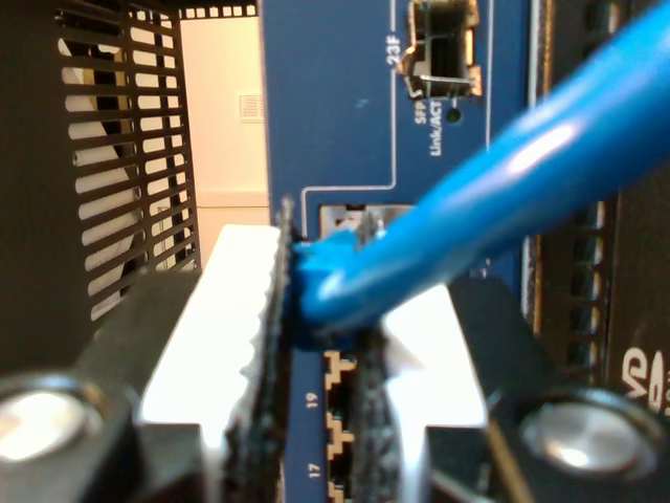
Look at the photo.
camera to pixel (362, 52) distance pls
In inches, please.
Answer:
Estimated at 4.2 inches.
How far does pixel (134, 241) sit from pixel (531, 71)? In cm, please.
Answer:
Somewhere around 36.1 centimetres.
